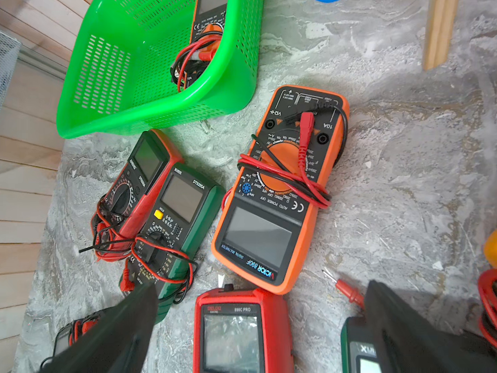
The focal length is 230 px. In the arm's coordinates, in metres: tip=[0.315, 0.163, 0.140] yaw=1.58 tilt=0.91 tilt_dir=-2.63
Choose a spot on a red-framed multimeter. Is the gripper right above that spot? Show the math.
Red-framed multimeter: pixel (243, 333)
Where the gripper would land: (340, 269)
Offset right in the picture ≈ -0.067 m
Offset up in the picture ≈ -0.045 m
Picture right, in the arm's axes = (cos(yaw), sin(yaw)) = (cos(1.58), sin(1.58)) = (-0.009, 1.000)
Picture up, in the arm's axes = (-sin(yaw), cos(yaw)) = (-1.000, -0.009)
Move = offset right × picture right + offset up × picture up = -0.067 × (-0.009, 1.000) + (-0.045) × (-1.000, -0.009) = (0.046, -0.067) m
Target = tip + move = (0.315, 0.163) + (0.046, -0.067) = (0.361, 0.096) m
Length of the move = √(0.046² + (-0.067)²) = 0.081 m
Lined up (within 0.02 m)? 0.081 ≥ 0.02, so no
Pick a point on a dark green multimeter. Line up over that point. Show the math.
Dark green multimeter: pixel (189, 200)
Where the gripper would land: (340, 269)
Offset right in the picture ≈ -0.165 m
Offset up in the picture ≈ 0.065 m
Picture right, in the arm's axes = (cos(yaw), sin(yaw)) = (cos(1.58), sin(1.58)) = (-0.009, 1.000)
Picture up, in the arm's axes = (-sin(yaw), cos(yaw)) = (-1.000, -0.009)
Move = offset right × picture right + offset up × picture up = -0.165 × (-0.009, 1.000) + 0.065 × (-1.000, -0.009) = (-0.064, -0.166) m
Target = tip + move = (0.315, 0.163) + (-0.064, -0.166) = (0.251, -0.003) m
Length of the move = √((-0.064)² + (-0.166)²) = 0.178 m
Lined up to begin with (within 0.02 m)? 0.178 ≥ 0.02, so no
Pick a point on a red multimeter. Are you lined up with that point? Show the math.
Red multimeter: pixel (124, 207)
Where the gripper would land: (340, 269)
Offset right in the picture ≈ -0.294 m
Offset up in the picture ≈ 0.063 m
Picture right, in the arm's axes = (cos(yaw), sin(yaw)) = (cos(1.58), sin(1.58)) = (-0.009, 1.000)
Picture up, in the arm's axes = (-sin(yaw), cos(yaw)) = (-1.000, -0.009)
Move = offset right × picture right + offset up × picture up = -0.294 × (-0.009, 1.000) + 0.063 × (-1.000, -0.009) = (-0.060, -0.295) m
Target = tip + move = (0.315, 0.163) + (-0.060, -0.295) = (0.255, -0.132) m
Length of the move = √((-0.060)² + (-0.295)²) = 0.301 m
Lined up (within 0.02 m)? 0.301 ≥ 0.02, so no
